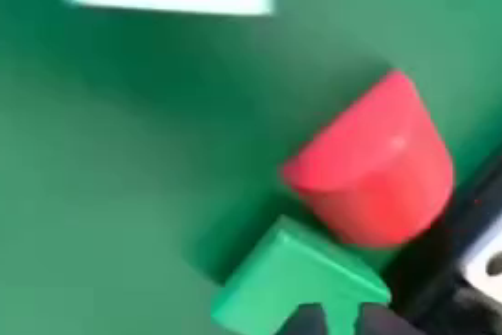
Q1. Does the red block at (x=369, y=172) appear somewhere other than left of the photo's centre?
A1. yes

Q2. As a diptych made by cutting this image in two, which panel omits the red block at (x=369, y=172), left or right?
A2. left

